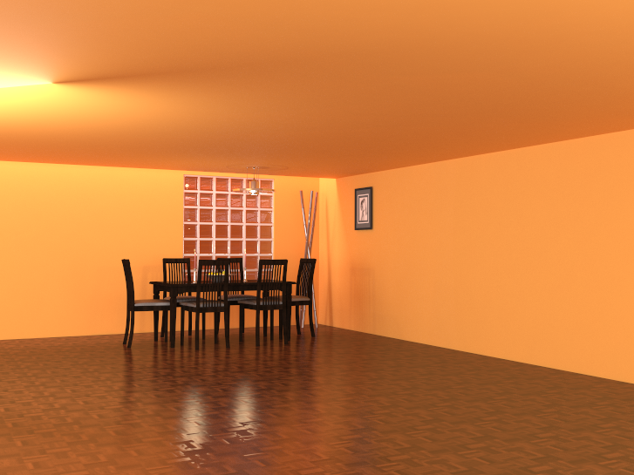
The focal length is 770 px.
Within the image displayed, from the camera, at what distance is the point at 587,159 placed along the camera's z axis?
5.48 meters

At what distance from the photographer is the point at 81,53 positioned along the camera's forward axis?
3280mm

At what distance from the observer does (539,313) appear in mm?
5918

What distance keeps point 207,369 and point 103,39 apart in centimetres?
325

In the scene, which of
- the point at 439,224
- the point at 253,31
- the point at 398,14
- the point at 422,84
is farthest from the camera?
the point at 439,224

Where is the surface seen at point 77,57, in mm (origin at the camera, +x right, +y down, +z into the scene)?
(-1020, -770, 3342)

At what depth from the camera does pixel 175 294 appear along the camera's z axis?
23.3 ft

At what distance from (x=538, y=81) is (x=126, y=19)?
1971mm

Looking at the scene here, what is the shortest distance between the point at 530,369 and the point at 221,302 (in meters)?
2.84

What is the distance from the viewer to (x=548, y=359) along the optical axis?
582cm

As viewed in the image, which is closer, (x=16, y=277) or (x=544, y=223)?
(x=544, y=223)

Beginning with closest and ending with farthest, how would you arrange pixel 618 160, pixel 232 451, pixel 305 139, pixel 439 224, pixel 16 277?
pixel 232 451 → pixel 618 160 → pixel 305 139 → pixel 439 224 → pixel 16 277

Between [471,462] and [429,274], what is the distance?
13.3ft

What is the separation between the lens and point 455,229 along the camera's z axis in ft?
22.6

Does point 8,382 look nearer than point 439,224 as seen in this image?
Yes

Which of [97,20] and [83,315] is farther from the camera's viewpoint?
[83,315]

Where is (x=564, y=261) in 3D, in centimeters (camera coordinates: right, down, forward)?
(184, 18, 568)

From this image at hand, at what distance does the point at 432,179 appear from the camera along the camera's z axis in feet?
23.7

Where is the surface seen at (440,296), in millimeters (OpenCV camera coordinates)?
(1142, 546, 7083)

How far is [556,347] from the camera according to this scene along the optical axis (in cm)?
575

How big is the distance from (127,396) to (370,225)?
13.1 ft

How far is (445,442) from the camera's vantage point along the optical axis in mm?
3590

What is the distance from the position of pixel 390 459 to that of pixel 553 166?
3.26 meters
